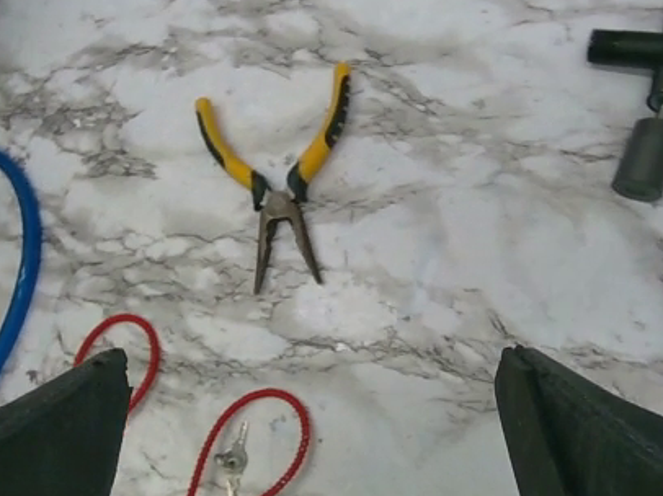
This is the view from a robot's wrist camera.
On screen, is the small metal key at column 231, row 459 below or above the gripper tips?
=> below
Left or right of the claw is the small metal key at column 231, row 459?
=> left
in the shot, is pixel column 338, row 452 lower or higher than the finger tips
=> lower
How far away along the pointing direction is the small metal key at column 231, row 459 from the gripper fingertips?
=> 9.7 cm
